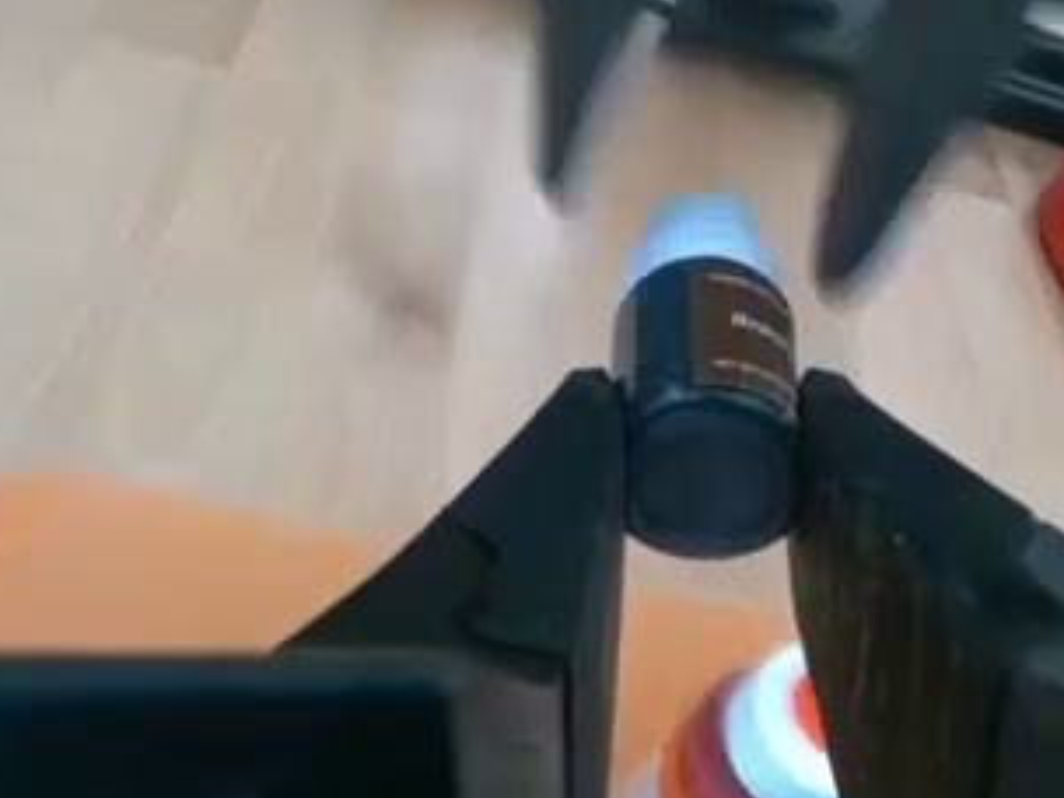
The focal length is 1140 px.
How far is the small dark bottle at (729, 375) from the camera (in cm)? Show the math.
Physical span ≈ 1.6 cm
Endpoints: (625, 383), (796, 371)
Span in pixels = √((796 - 625)² + (383 - 371)²) = 171 px
Depth = focal length × physical span / span in pixels = 1140 × 1.6 / 171 = 10.7 cm
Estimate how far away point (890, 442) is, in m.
0.091
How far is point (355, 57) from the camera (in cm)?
42.6
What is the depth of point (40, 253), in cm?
32.2
